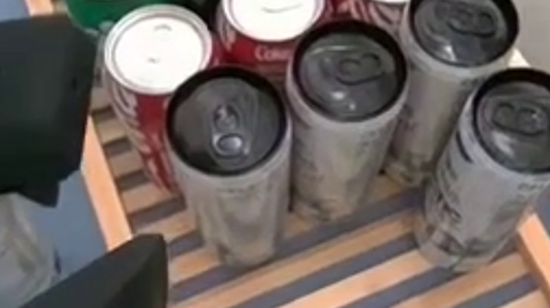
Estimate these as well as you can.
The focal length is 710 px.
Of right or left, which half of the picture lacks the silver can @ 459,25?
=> Left
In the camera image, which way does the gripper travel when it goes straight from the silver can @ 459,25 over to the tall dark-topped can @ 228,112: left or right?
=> Left
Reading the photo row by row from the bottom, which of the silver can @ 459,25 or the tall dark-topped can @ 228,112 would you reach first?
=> The tall dark-topped can
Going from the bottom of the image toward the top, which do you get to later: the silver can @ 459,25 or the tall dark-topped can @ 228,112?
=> The silver can
